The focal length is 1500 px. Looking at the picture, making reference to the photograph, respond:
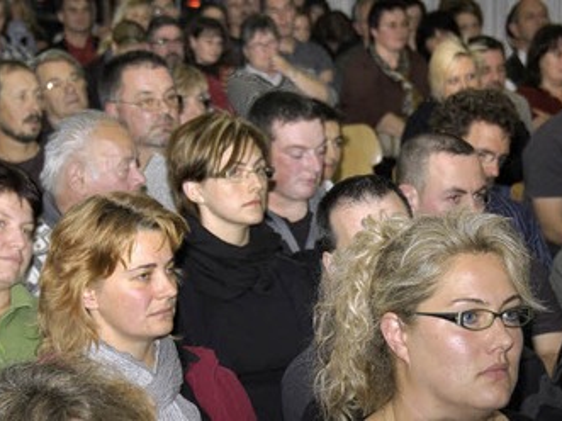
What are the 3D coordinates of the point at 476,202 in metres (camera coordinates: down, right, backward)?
(-0.02, 0.62, -4.76)

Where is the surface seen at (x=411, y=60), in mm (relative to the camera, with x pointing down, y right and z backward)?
(-939, 816, -9321)

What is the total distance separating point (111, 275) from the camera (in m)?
3.43

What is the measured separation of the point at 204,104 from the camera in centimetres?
670

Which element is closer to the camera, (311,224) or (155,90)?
(311,224)

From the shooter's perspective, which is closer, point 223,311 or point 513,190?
point 223,311

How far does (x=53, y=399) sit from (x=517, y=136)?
4.81 meters

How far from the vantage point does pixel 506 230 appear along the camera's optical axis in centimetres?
288

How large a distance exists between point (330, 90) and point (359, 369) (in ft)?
17.8

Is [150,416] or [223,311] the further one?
[223,311]

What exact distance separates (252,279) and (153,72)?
7.15ft

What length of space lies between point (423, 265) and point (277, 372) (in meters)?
1.38

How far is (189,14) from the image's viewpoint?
10386mm

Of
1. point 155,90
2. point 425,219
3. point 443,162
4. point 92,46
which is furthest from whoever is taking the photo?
point 92,46

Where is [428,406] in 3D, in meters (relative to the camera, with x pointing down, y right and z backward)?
(0.36, 0.27, -2.75)

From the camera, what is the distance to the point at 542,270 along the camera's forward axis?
14.2 feet

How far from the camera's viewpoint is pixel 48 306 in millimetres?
3486

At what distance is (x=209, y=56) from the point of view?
26.8ft

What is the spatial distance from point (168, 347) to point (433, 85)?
4025mm

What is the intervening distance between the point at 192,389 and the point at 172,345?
121 mm

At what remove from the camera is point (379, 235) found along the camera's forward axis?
290 centimetres

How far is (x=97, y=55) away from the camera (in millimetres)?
9090

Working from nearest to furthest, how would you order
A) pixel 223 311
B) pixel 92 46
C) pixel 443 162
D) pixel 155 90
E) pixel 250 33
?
pixel 223 311
pixel 443 162
pixel 155 90
pixel 250 33
pixel 92 46
